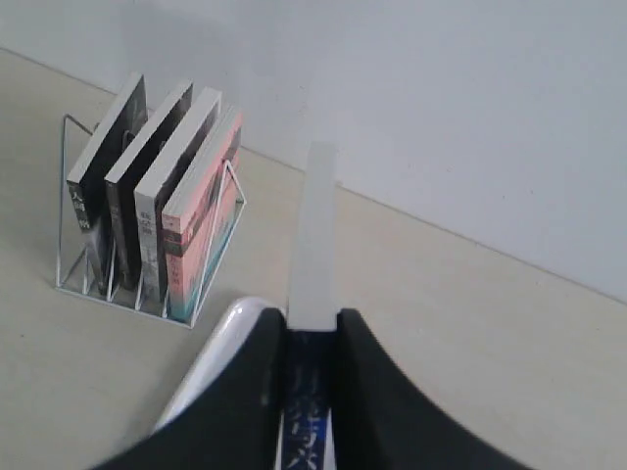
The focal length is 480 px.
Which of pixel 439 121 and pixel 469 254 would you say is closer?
pixel 439 121

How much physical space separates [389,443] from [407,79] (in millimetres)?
520

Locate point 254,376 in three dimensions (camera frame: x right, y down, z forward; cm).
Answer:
(-1.0, 2.8, 8.4)

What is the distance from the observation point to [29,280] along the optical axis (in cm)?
55.5

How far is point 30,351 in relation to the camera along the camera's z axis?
0.510 m

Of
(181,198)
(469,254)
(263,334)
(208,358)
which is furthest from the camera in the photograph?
(469,254)

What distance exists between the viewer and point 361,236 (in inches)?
26.57

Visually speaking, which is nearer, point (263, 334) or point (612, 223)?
point (263, 334)

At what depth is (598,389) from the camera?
0.599 m

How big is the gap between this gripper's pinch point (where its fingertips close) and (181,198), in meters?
0.306

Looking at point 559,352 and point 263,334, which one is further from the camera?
point 559,352

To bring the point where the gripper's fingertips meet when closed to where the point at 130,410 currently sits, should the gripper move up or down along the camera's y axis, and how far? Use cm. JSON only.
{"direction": "down", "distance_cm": 16.6}

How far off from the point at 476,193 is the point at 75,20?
0.584 m

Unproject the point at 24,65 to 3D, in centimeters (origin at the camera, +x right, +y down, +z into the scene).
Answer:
(-44.4, -23.2, 75.2)

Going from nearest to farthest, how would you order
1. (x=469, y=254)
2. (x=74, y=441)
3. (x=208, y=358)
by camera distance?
(x=74, y=441) → (x=208, y=358) → (x=469, y=254)

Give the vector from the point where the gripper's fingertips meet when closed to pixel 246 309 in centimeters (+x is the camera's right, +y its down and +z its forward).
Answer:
(-7.7, 8.1, 45.5)

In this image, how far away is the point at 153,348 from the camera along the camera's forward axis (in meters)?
0.534

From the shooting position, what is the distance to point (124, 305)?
21.94 inches

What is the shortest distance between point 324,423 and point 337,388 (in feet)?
0.036

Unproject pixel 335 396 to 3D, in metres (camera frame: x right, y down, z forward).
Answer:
(0.005, 0.038, 0.102)

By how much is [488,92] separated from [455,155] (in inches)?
3.82

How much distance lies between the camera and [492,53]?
0.486m

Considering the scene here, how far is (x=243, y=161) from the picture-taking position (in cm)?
72.0

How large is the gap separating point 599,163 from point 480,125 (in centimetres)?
13.2

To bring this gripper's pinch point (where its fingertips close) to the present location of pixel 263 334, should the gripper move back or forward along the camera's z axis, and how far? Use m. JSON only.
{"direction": "back", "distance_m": 0.021}

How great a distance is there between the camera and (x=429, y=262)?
2.190ft

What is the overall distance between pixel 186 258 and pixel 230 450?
406mm
